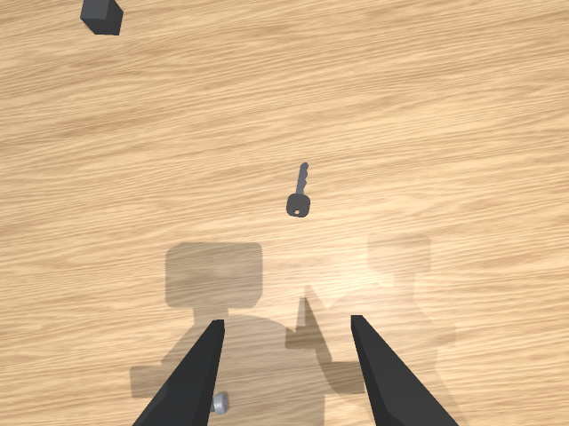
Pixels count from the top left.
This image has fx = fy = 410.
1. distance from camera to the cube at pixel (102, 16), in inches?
Depth: 15 in.
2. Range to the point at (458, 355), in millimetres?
Approximately 328 mm.
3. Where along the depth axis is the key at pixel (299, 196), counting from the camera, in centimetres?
Approximately 36 cm.
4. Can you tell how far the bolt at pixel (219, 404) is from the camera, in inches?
13 in from the camera.
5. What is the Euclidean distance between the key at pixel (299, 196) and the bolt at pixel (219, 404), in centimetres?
roughly 18 cm
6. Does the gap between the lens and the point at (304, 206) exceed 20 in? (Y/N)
N
